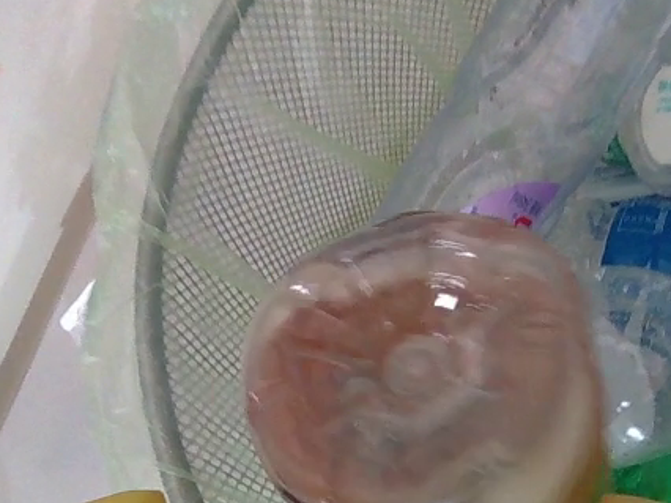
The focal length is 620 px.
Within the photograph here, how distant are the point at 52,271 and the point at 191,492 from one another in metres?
0.61

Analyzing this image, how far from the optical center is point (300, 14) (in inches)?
8.21

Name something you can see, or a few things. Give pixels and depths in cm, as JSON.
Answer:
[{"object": "brown bottle", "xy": [426, 398], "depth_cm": 9.3}]

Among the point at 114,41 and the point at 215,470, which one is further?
the point at 114,41

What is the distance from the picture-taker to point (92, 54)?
685 mm

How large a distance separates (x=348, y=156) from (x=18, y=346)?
1.906 ft

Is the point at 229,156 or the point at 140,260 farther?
the point at 229,156

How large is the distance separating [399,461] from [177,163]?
12.8 cm

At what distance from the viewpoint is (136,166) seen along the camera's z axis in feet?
0.60

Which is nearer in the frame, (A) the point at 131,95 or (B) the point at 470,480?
(B) the point at 470,480

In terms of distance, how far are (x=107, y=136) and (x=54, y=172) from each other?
559 mm

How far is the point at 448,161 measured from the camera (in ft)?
0.66

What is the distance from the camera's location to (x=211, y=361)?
0.585ft

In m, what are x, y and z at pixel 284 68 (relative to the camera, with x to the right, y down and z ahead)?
(-0.017, -0.061, 0.213)

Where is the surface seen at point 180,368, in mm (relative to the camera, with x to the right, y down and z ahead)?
(-42, 32, 170)

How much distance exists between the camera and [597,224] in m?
0.23

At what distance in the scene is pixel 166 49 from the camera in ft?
0.62

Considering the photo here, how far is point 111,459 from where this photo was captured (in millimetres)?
156
